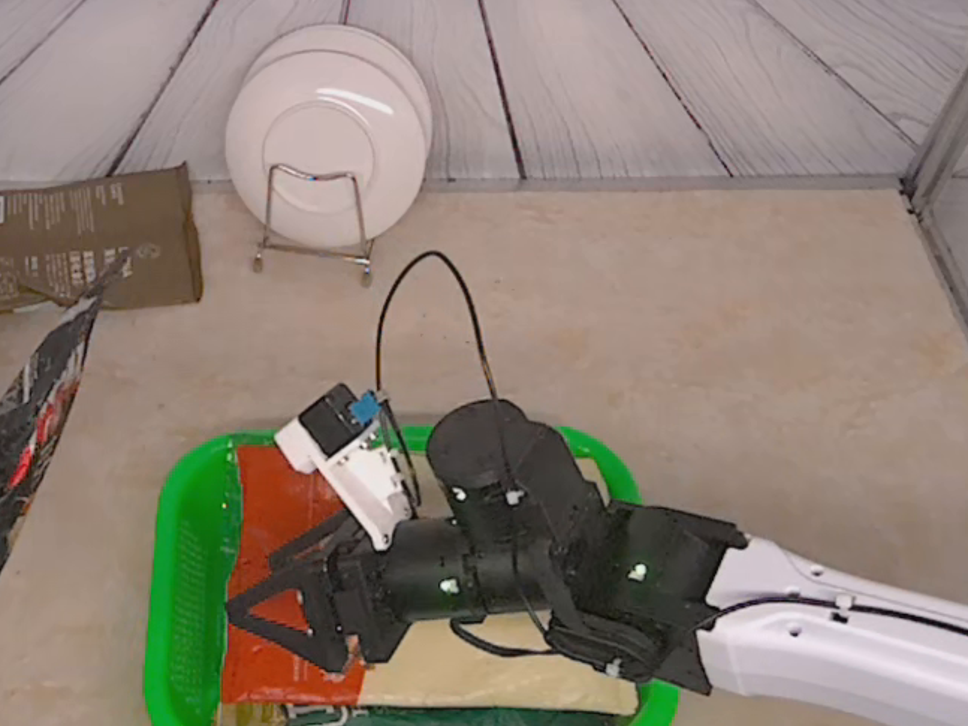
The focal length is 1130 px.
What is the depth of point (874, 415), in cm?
105.4
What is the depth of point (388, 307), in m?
0.638
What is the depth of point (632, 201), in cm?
121.7
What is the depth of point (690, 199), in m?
1.224
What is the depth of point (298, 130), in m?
1.081
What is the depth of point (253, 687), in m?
0.792
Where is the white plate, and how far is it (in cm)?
(331, 129), 108.3 cm
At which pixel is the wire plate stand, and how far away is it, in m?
(361, 250), 1.142 m
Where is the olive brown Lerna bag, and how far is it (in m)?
(60, 241), 1.170 m
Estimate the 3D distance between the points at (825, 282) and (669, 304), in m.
0.168
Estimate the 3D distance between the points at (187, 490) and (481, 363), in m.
0.421
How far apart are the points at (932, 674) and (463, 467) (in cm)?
22.0
